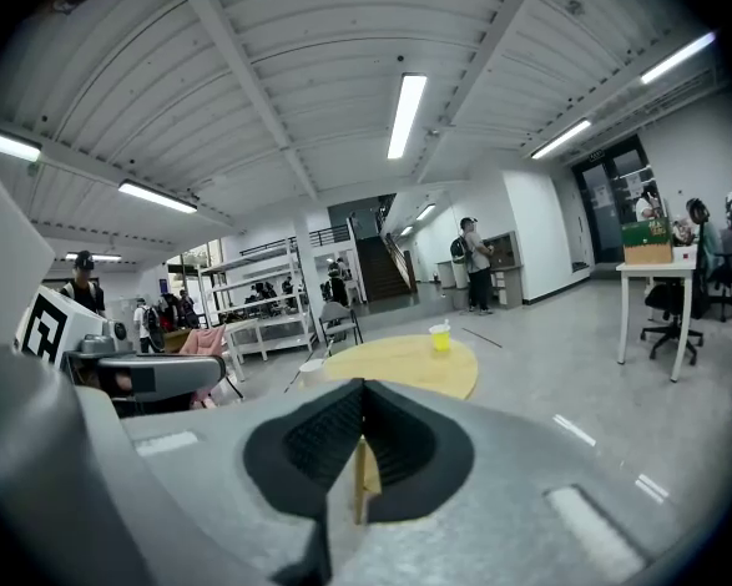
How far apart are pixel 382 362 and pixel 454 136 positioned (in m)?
3.490

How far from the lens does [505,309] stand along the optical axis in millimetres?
2928

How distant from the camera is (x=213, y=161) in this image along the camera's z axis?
5.761 ft

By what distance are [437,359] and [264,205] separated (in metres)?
4.209

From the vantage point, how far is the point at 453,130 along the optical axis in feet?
6.269

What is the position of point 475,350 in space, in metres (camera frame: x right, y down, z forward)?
(1.268, 0.675, 1.977)

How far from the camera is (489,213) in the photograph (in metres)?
3.328

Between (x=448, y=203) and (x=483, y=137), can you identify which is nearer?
(x=483, y=137)

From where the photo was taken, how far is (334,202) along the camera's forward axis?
358.2cm

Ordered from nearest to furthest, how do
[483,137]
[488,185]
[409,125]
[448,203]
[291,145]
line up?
[409,125] → [291,145] → [483,137] → [488,185] → [448,203]

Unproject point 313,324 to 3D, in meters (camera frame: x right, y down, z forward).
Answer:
(-1.098, 0.673, 3.864)

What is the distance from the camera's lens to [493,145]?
2557 mm

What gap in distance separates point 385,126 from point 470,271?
265.3 centimetres

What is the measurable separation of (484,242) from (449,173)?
1724 mm

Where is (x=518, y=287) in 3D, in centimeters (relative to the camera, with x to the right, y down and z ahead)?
(273.5, -8.5, 288.6)

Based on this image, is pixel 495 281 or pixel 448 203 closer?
pixel 495 281

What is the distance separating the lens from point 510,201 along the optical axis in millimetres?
2712

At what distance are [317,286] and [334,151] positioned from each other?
240.6cm

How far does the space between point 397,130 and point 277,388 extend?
330.4 cm

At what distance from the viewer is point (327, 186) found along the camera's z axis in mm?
3410

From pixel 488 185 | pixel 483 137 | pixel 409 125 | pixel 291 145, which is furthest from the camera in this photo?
pixel 488 185

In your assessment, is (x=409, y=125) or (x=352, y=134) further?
(x=352, y=134)

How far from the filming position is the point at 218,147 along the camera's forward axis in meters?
1.575
